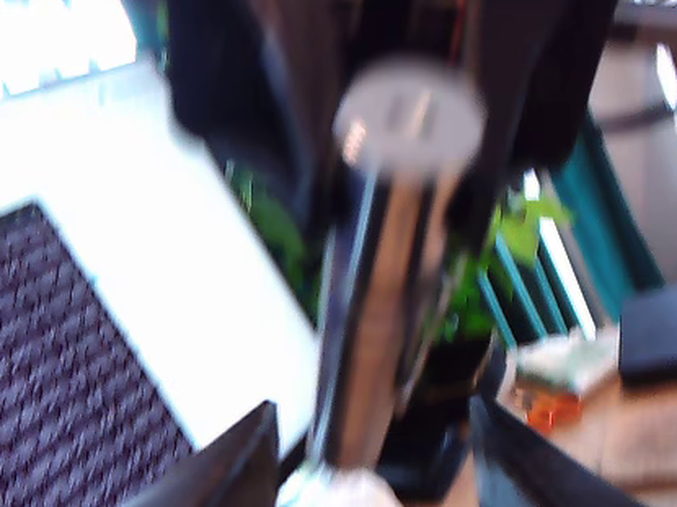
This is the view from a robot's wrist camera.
> What distance separates the pointer seen at <369, 317> from the camera?
A) 11.2 cm B) 5.6 cm
A
> Note to self: check how much farther point <36, 193> is from the camera than point <235, 87>.
A) 32.4 cm B) 48.8 cm
A
> How far are point <66, 372> and the pointer seen at <369, 317> from each other?
A) 26.1 cm B) 38.3 cm
B
> distance from camera to point <188, 260>?
A) 54.4 cm B) 99.7 cm C) 182.7 cm D) 334.8 cm
A
> how far is it point <36, 193> to point <188, 260>
A) 11.4 cm B) 20.2 cm C) 6.4 cm
A
